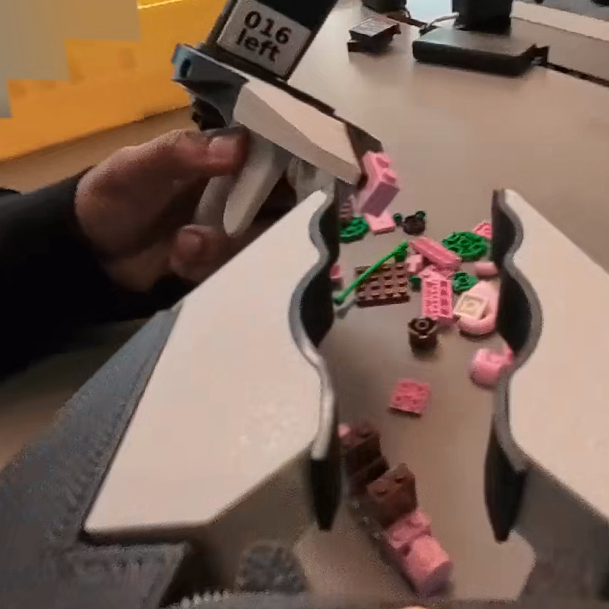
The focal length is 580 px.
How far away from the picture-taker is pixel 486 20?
0.70 meters

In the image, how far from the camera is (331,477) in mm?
79

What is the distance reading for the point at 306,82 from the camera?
0.62 meters

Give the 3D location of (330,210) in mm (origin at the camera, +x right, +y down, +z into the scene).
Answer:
(6, -20, 122)

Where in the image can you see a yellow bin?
(175, 32)

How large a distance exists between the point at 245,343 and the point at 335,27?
2.509ft

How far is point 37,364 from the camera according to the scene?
35.9 cm

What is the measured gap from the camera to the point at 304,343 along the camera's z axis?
0.298ft

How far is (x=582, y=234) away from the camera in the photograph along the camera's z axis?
351mm

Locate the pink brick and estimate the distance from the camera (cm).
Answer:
(377, 180), 17.3 cm

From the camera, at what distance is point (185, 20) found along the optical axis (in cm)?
54.5

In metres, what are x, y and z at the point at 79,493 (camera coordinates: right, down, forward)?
(-0.024, 0.021, 0.075)

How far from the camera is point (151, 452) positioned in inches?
3.07
